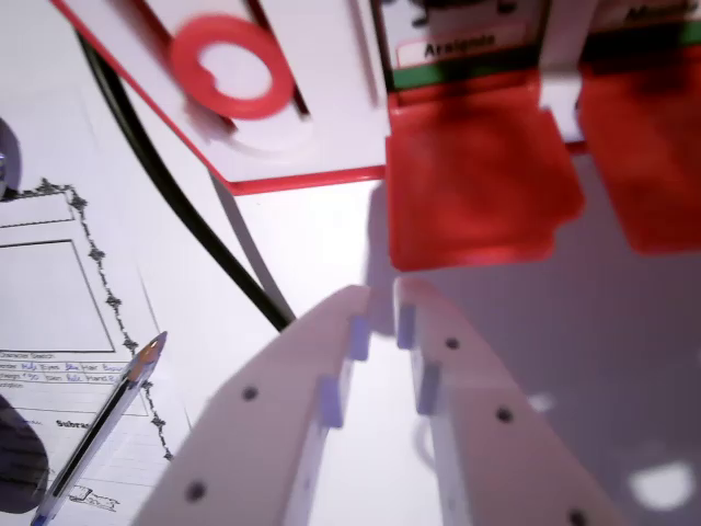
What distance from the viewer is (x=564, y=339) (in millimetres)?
101

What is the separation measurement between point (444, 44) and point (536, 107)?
0.019m

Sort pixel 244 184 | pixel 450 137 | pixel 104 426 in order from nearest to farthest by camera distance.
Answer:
pixel 450 137, pixel 244 184, pixel 104 426

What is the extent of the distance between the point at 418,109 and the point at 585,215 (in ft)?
0.167

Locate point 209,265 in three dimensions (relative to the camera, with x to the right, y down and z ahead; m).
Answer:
(-0.042, 0.005, 0.111)

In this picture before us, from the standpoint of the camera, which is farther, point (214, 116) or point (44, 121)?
point (44, 121)

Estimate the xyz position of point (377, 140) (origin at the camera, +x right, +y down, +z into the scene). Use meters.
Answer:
(0.005, -0.021, 0.075)

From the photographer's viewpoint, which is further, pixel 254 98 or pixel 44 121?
pixel 44 121

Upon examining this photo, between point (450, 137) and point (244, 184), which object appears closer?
point (450, 137)

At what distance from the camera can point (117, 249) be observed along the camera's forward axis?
11.6 cm

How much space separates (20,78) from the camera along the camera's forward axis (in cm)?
10.2

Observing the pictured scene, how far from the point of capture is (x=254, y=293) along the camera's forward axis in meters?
0.103

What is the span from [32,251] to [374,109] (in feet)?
0.404

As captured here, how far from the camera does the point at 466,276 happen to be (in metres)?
0.100

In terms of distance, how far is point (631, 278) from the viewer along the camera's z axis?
0.303 feet

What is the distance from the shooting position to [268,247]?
0.348ft

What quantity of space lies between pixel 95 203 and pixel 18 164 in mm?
27

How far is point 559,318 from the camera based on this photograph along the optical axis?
0.326 ft

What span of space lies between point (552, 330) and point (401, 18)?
0.084m

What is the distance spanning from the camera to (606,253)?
0.091 m

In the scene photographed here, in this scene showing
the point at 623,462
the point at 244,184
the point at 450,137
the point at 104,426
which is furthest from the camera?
the point at 104,426

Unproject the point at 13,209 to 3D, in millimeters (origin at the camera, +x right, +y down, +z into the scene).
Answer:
(-106, -12, 118)

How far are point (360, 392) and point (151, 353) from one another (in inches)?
2.69
